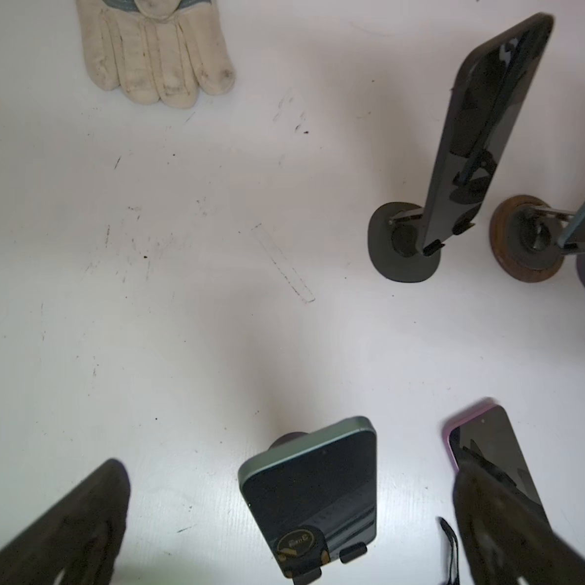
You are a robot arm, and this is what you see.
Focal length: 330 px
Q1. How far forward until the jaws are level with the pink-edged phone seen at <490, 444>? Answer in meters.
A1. Roughly 0.162 m

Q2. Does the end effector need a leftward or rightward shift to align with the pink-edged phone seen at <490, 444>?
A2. Right

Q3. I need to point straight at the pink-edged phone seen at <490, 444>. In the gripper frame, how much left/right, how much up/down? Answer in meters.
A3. 0.195 m to the right and 0.179 m down

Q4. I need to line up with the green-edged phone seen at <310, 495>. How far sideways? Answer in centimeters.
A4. 1.0 cm to the right

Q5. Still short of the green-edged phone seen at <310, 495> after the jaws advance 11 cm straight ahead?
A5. No

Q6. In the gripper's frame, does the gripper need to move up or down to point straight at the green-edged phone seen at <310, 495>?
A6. Down

